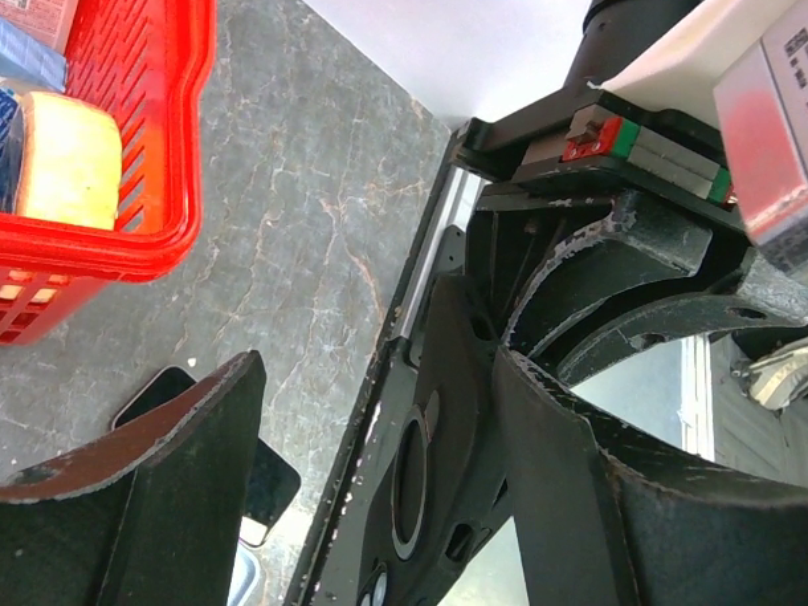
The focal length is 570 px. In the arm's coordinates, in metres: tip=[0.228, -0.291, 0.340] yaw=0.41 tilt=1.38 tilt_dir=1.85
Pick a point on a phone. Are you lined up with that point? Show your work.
Phone: pixel (276, 480)
Going straight down, the gripper lands at: (378, 360)
Offset right in the picture ~ 0.112 m (measured in the arm's xy plane; from this camera angle, the point appears left of the landing spot)
Offset up in the picture ~ 0.017 m (measured in the arm's xy plane; from this camera angle, the point appears below the landing spot)
Picture right, in the arm's axes = (cos(yaw), sin(yaw)) = (cos(0.41), sin(0.41)) = (0.917, 0.399)
Picture up, in the arm's axes = (-sin(yaw), cos(yaw)) = (-0.399, 0.917)
Move = offset right * picture right + offset up * picture up = 0.112 * (0.917, 0.399) + 0.017 * (-0.399, 0.917) = (0.096, 0.060) m
Goal = tip + move = (0.228, -0.291) + (0.096, 0.060) = (0.324, -0.231) m
Length of the move = sqrt(0.096**2 + 0.060**2) = 0.113 m
Lined up (within 0.02 m)? 0.113 >= 0.02, so no
